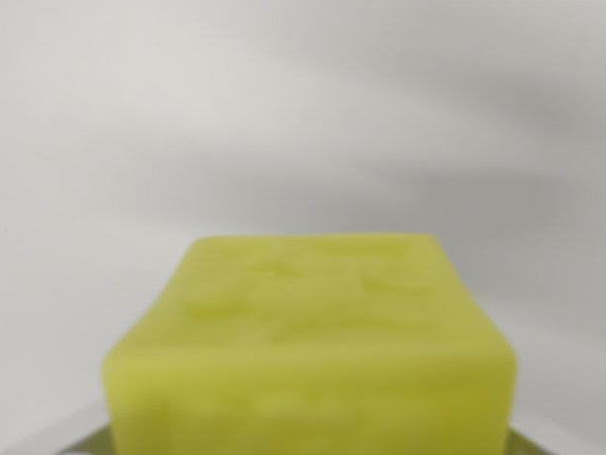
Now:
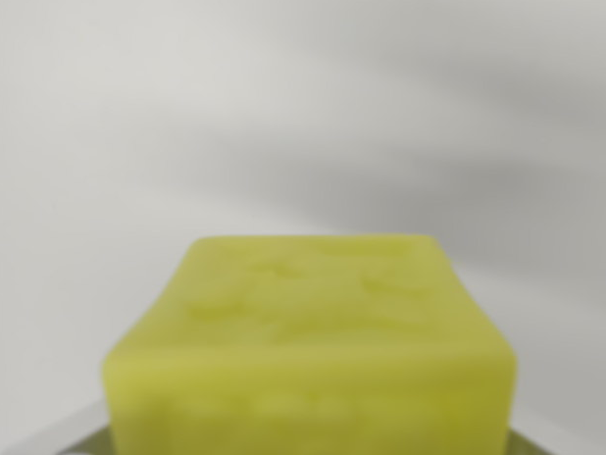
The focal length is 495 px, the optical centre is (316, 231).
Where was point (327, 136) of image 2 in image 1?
[327, 147]
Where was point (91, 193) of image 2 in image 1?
[48, 214]
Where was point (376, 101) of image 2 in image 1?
[386, 105]
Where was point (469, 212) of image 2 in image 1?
[496, 236]
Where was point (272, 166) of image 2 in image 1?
[262, 182]
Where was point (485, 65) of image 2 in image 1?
[518, 61]
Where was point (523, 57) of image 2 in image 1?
[563, 52]
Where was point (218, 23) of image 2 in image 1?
[195, 10]
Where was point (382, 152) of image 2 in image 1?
[394, 165]
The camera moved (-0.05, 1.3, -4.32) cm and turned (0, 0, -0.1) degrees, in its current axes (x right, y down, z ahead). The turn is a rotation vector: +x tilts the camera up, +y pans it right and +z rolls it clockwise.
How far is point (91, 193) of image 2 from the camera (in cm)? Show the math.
Match in image 1: (48, 214)
Lens distortion: small
With the camera's turn undone = (48, 214) rotated by (0, 0, 0.1) degrees = (48, 214)
Disparity in x = 48 - 91 = -43 px
Pixels from centre = 48 - 316 = -268 px
Depth = (focal length * move right - pixels from centre * move ahead) / disparity = (495 * (-0.05) - (-268) * (-4.32)) / (-43) = (-24.75 - 1157.76) / (-43) = -1182.51 / (-43) = 27.5 cm
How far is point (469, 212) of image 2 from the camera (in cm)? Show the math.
Match in image 1: (496, 236)
Lens distortion: small
With the camera's turn undone = (496, 236) rotated by (0, 0, 0.1) degrees = (496, 236)
Disparity in x = 496 - 469 = 27 px
Pixels from centre = 496 - 316 = 180 px
Depth = (focal length * move right - pixels from centre * move ahead) / disparity = (495 * (-0.05) - 180 * (-4.32)) / 27 = (-24.75 - (-777.6)) / 27 = 752.85 / 27 = 27.9 cm
